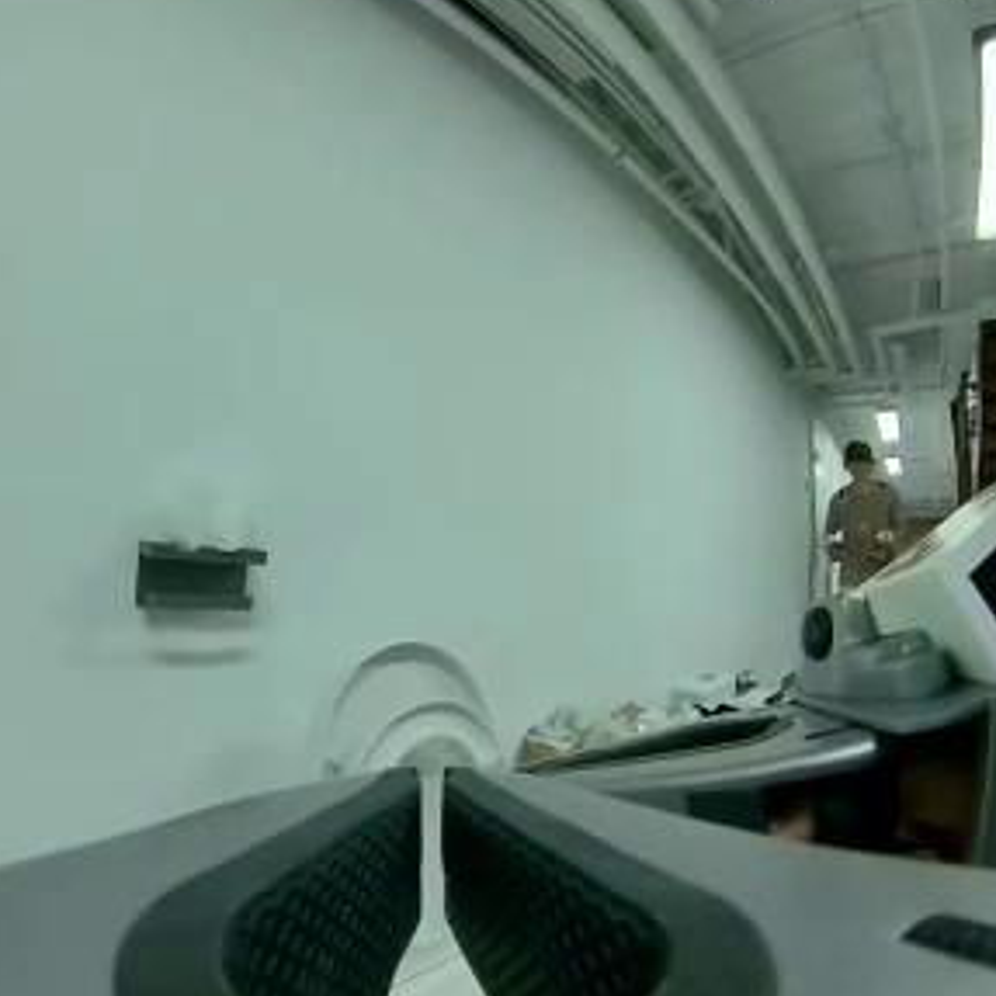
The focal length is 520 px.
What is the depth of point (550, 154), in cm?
145.2
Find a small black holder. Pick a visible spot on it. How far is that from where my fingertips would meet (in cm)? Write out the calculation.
Where the fingertips would meet: pixel (459, 748), depth ≈ 11.0 cm
Small black holder: pixel (199, 577), depth ≈ 74.9 cm
Forward = object depth - fingertip depth = 74.9 - 11.0 = 63.9 cm
Right of the fingertips ≈ -34.4 cm
Down from the fingertips ≈ 5.2 cm
Straight-line distance = sqrt(forward^2 + right^2 + down^2) = sqrt(63.9^2 + (-34.4)^2 + 5.2^2) = 72.8 cm
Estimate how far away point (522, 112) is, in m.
1.381
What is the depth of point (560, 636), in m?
1.377
